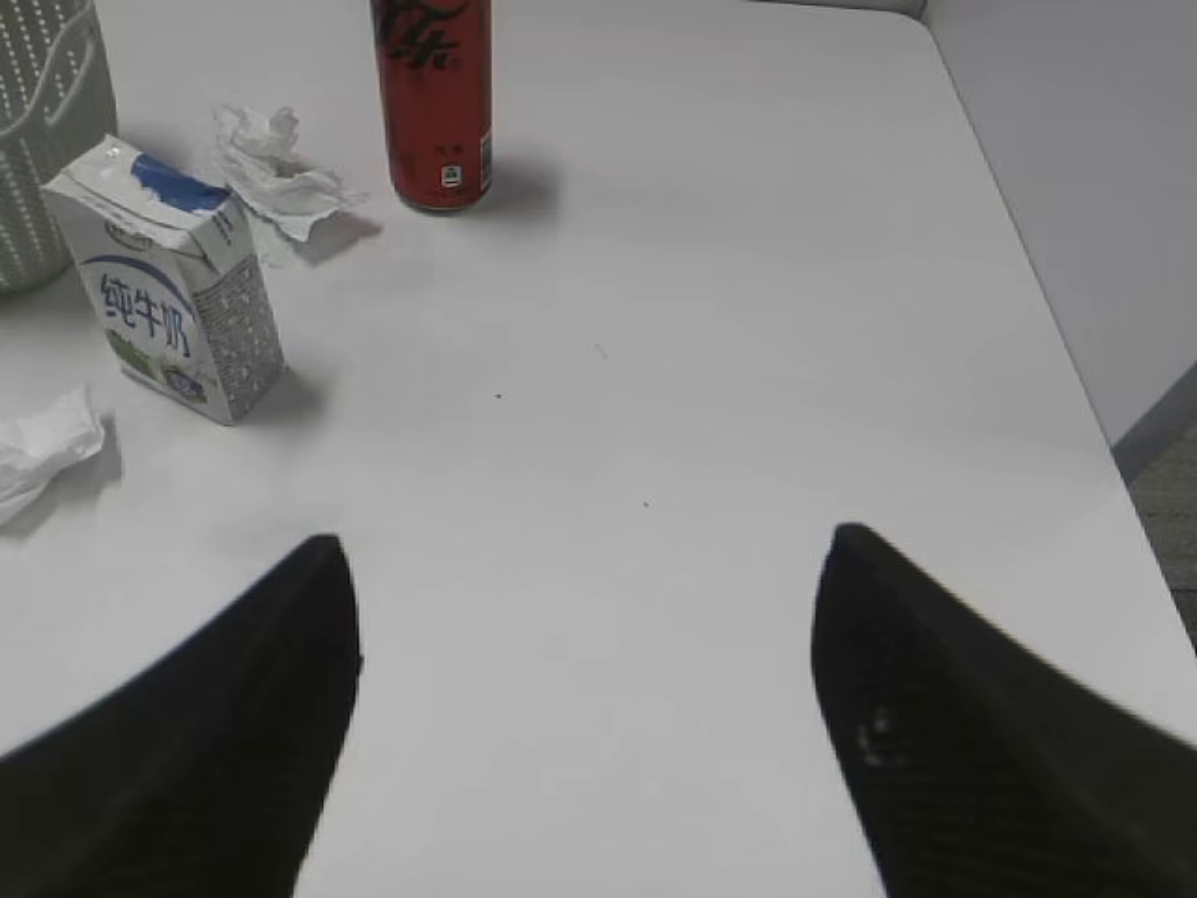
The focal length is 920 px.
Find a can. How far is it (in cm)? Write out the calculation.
Position in the image: (436, 98)
Edge pixels: (382, 107), (490, 107)
Apparent size = 490 - 382 = 108 px
True size ≈ 5.3 cm
Distance from the camera = focal length × true size / apparent size = 920 × 5.3 / 108 = 45.1 cm
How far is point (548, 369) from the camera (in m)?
0.43
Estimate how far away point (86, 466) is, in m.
0.38
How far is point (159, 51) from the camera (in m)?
0.56
